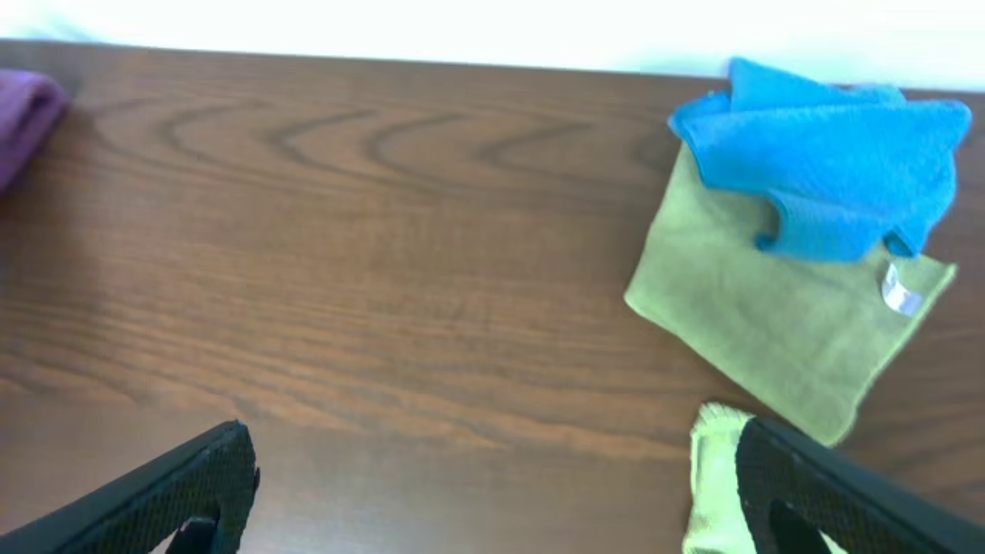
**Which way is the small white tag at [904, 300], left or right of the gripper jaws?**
Right, as far as I can tell.

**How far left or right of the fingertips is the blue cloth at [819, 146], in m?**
0.256 metres right to line up with the blue cloth at [819, 146].

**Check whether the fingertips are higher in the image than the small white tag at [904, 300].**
No.

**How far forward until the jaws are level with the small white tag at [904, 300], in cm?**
Close to 25.8 centimetres.

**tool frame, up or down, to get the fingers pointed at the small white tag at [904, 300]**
In the gripper frame, the vertical direction toward the small white tag at [904, 300] is down.

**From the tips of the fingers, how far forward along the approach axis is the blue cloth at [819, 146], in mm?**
322 millimetres forward.

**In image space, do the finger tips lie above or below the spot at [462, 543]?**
The finger tips appear above the spot at [462, 543] in the image.

